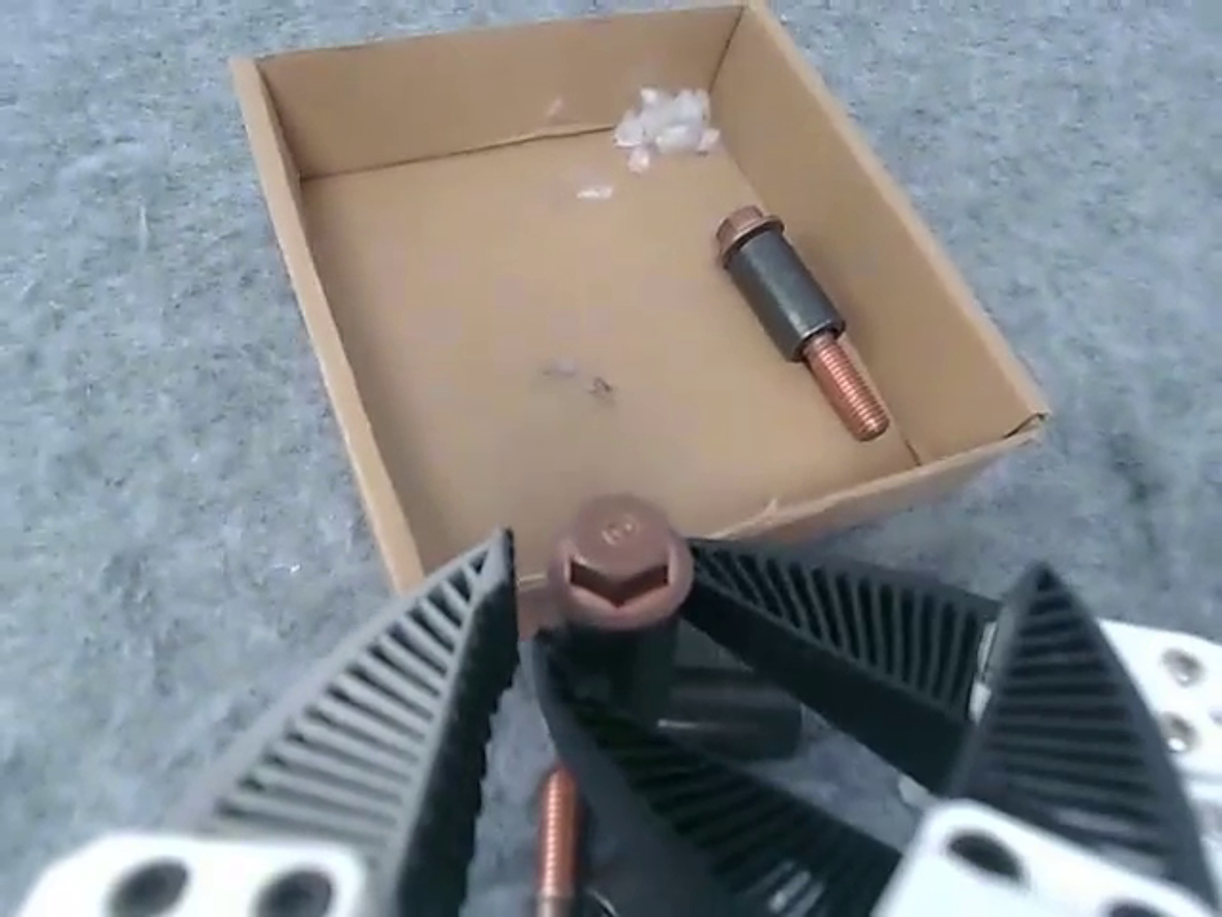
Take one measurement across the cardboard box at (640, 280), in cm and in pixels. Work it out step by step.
True size ≈ 15.4 cm
Opposite edges: (307, 330), (932, 238)
Size in pixels = √((932 - 307)² + (330 - 238)²) = 632 px
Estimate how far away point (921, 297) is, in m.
0.22
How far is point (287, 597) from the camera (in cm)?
19.5
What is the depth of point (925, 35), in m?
0.33
